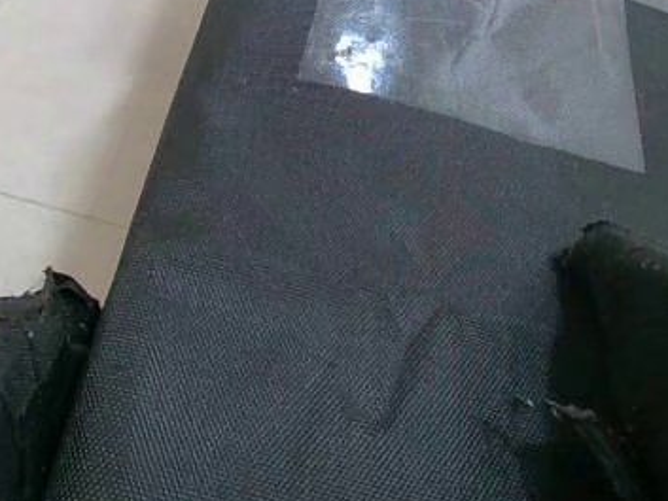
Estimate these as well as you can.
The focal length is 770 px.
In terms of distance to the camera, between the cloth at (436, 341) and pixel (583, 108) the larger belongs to pixel (583, 108).
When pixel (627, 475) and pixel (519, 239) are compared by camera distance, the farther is pixel (519, 239).
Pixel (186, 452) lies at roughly 3.3 inches from the camera.
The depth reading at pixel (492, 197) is 4.7 inches.
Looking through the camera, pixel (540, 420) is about 3.9 inches away.
